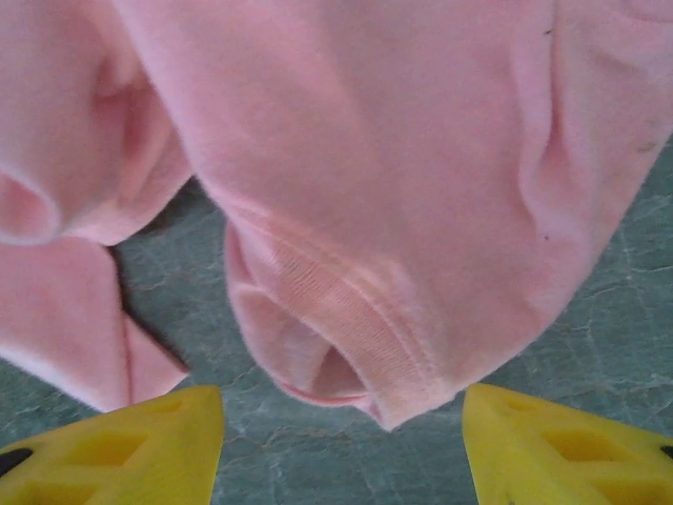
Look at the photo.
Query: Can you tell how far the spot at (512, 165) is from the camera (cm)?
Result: About 10.4 cm
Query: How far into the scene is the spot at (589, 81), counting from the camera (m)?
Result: About 0.101 m
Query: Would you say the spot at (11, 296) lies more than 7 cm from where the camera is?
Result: Yes
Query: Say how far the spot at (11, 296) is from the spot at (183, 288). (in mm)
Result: About 63 mm
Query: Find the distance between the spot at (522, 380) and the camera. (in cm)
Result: About 12.2 cm
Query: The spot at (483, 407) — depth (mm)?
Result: About 81 mm
